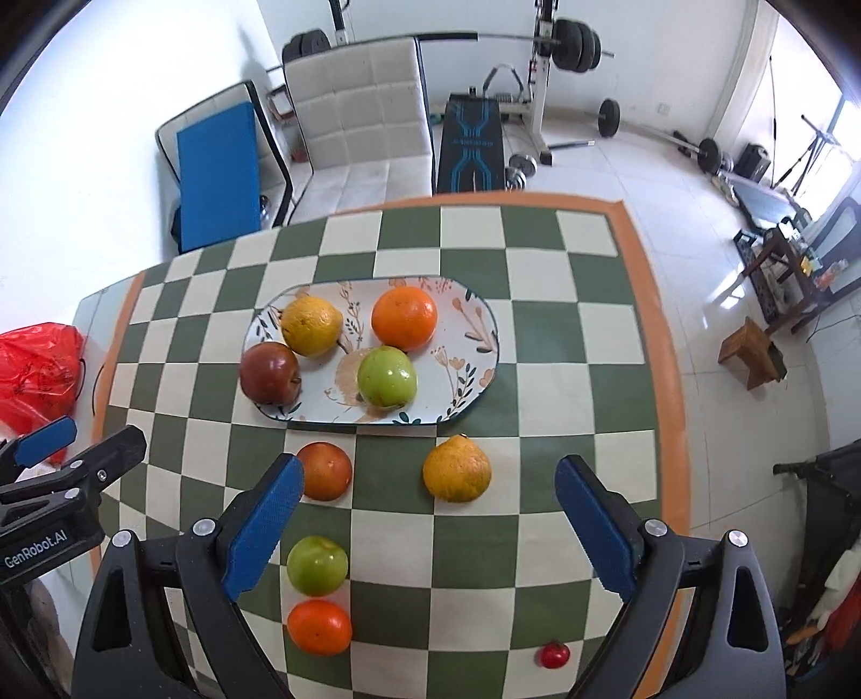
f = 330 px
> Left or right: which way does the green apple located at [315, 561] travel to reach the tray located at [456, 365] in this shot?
right
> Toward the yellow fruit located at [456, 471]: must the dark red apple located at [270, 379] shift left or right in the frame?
right
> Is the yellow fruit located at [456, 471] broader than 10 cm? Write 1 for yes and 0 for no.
0
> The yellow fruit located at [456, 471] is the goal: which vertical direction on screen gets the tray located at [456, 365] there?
down
